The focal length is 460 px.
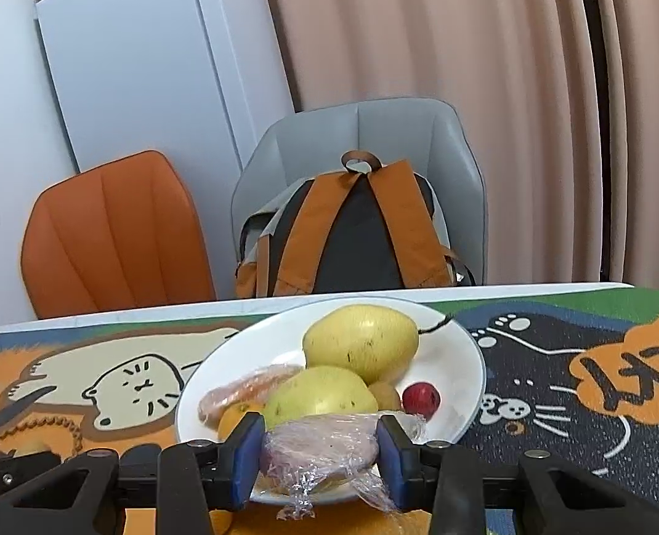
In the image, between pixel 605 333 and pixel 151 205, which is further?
pixel 151 205

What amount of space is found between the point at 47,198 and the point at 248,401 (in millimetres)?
1018

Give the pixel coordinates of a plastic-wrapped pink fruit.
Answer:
(322, 449)

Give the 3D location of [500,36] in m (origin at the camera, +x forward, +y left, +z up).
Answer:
(1.196, -0.510, 0.706)

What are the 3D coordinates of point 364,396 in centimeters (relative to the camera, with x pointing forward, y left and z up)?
(25.0, -2.0, -7.2)

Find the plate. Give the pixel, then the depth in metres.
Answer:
(464,350), 0.295 metres

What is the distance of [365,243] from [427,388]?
42.3 centimetres

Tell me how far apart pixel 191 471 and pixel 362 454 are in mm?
57

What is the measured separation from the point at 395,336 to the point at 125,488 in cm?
23.4

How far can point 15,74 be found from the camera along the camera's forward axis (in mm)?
922

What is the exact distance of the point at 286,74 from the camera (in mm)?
1390

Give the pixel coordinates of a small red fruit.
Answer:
(420,398)

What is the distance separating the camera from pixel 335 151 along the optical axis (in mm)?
838

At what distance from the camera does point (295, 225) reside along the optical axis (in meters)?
0.733

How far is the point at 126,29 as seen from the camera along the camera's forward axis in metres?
0.945

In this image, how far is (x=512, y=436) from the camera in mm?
260

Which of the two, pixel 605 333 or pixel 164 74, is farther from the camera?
pixel 164 74

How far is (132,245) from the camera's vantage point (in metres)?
1.042

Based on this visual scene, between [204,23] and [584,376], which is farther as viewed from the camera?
[204,23]

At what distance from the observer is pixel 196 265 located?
3.359 feet
